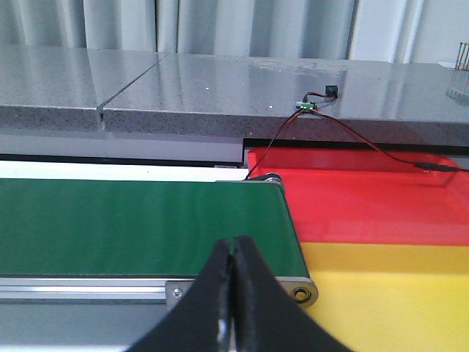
Operator: How should the jaws travel relative to themselves to get to the yellow tray at <391, 297>? A rough figure will do. Spell it out.
Robot: Right one hundred forty-eight millimetres, down one hundred sixty-eight millimetres and forward one hundred eighty-six millimetres
Operator: In this picture, the red tray at <349, 196> is left of the gripper or right?
Robot: Right
Operator: depth of the red tray at <349, 196>
A rough figure will do. Spell it out.
Robot: Five hundred twenty-one millimetres
